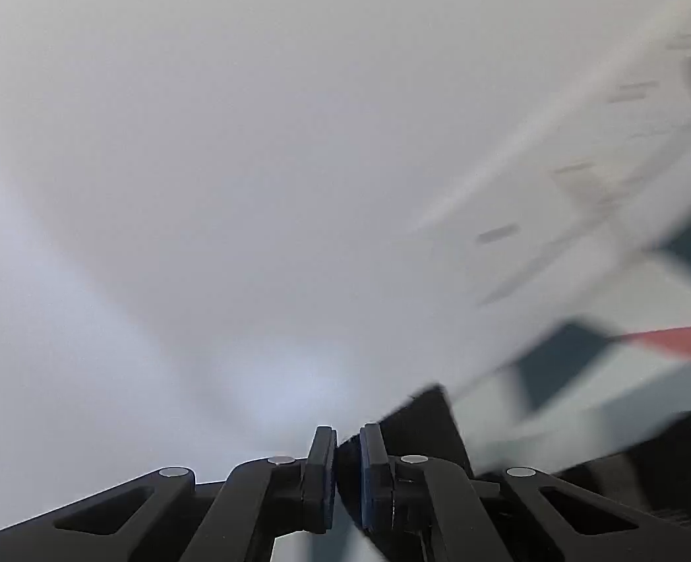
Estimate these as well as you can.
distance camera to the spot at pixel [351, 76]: 0.343 metres
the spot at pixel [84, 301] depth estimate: 0.415 metres
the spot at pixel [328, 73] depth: 0.341 metres
